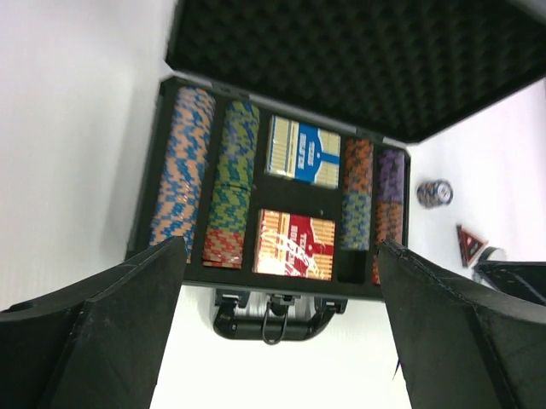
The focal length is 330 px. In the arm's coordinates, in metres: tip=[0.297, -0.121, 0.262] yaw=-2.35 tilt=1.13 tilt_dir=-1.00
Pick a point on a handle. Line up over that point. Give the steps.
Handle: at (232, 327)
Where the gripper would land: (196, 261)
Error right in the picture ~ 0.048 m
Error up in the picture ~ -0.068 m
Picture right, in the arm's axes = (cos(yaw), sin(yaw)) = (cos(-2.35), sin(-2.35)) = (-0.703, -0.711)
Picture up, in the arm's axes = (-sin(yaw), cos(yaw)) = (0.711, -0.703)
Move = error right * picture right + error up * picture up = 0.048 * (-0.703, -0.711) + (-0.068) * (0.711, -0.703) = (-0.082, 0.014) m
New position = tip + move = (0.297, -0.121) + (-0.082, 0.014) = (0.215, -0.107) m
Distance to move = sqrt((-0.082)**2 + 0.014**2) = 0.083 m
Lined up before moving (within 0.02 m)? 0.083 >= 0.02, so no
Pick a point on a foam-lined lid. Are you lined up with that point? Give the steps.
Foam-lined lid: at (401, 68)
Where the gripper would land: (196, 261)
Error right in the picture ~ 0.182 m
Error up in the picture ~ 0.199 m
Picture right, in the arm's axes = (cos(yaw), sin(yaw)) = (cos(-2.35), sin(-2.35)) = (-0.703, -0.711)
Picture up, in the arm's axes = (-sin(yaw), cos(yaw)) = (0.711, -0.703)
Move = error right * picture right + error up * picture up = 0.182 * (-0.703, -0.711) + 0.199 * (0.711, -0.703) = (0.014, -0.269) m
New position = tip + move = (0.297, -0.121) + (0.014, -0.269) = (0.311, -0.390) m
Distance to move = sqrt(0.014**2 + (-0.269)**2) = 0.269 m
Lined up (within 0.02 m)? 0.269 >= 0.02, so no
